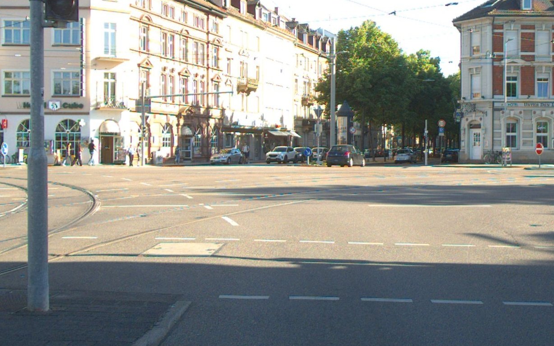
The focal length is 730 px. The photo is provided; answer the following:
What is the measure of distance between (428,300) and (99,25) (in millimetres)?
54893

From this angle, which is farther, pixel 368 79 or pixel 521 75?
pixel 368 79

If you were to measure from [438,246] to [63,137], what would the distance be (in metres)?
52.1

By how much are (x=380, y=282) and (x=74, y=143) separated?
53.8 meters

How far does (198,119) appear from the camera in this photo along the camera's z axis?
72089mm

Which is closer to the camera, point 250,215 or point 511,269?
point 511,269

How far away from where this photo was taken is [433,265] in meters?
8.79

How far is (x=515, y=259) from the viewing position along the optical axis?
9349 millimetres

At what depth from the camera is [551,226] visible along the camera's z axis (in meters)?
13.0

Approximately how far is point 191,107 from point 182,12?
847 centimetres

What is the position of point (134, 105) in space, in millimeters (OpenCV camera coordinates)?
(-11626, -5252, 60831)

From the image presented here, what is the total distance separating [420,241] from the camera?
10999 millimetres

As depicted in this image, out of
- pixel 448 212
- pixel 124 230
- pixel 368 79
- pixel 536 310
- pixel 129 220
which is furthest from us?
pixel 368 79

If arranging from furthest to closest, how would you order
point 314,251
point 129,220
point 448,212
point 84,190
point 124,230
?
point 84,190 → point 448,212 → point 129,220 → point 124,230 → point 314,251

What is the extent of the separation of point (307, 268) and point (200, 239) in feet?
8.92

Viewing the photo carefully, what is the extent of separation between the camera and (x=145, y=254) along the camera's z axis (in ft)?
30.6

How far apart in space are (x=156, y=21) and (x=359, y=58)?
1930 centimetres

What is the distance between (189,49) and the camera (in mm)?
70219

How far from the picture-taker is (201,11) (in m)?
72.1

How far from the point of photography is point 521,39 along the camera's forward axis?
5612 cm

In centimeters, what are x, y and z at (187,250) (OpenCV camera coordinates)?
(-116, 96, 968)

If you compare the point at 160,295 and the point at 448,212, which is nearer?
the point at 160,295

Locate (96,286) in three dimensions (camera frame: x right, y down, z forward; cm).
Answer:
(-177, 107, 746)
